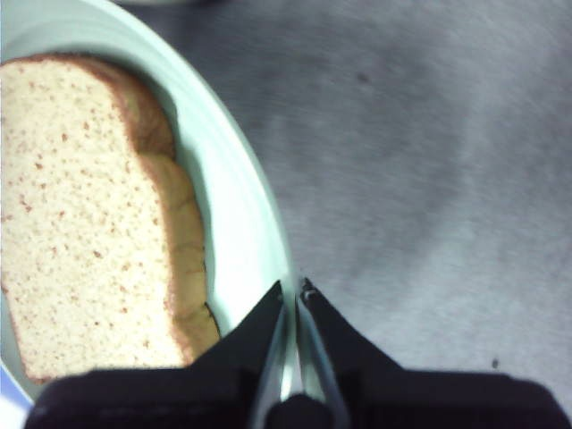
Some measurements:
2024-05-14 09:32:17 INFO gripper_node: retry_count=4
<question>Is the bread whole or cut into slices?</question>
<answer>The bread is cut into slices.</answer>
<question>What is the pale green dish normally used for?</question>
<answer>It is normally used for holding or serving food.</answer>
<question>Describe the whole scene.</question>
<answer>Sliced bread with a speckled, pale face and brown crust sits in a pale green dish on the left. The dish rests on a mottled grey surface. Dark gripper fingers reach in from the bottom, at the rim of the dish.</answer>
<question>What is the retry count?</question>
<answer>The retry count is 4.</answer>
<question>How far away from the viewer does the surface at <138, 214> sit?</question>
<answer>About 15.1cm.</answer>
<question>In this picture, how far from the camera is the surface at <287, 414>?</question>
<answer>About 6.2cm.</answer>
<question>If I drew a straight line from the surface at <317, 121> to the bread at <80, 222>, how long would it be?</question>
<answer>About 13.7cm.</answer>
<question>Depth of the bread at <80, 222> from the viewer?</question>
<answer>About 16.2cm.</answer>
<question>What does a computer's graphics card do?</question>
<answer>It processes and renders images so they can be shown on a display.</answer>
